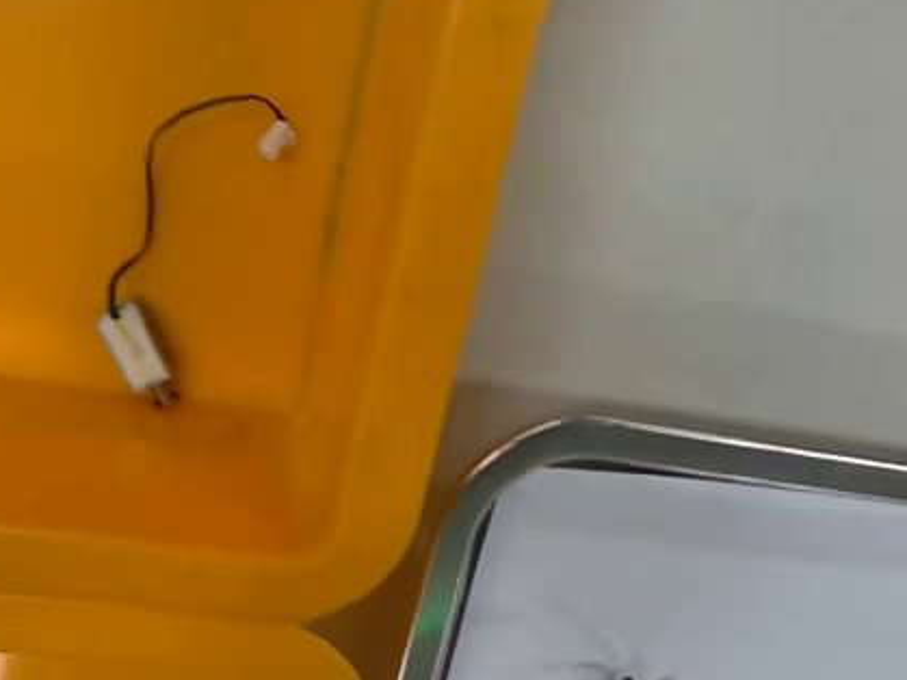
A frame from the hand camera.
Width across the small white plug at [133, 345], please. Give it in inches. approximately 0.4 inches
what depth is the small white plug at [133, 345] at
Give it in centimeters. approximately 21.0 centimeters
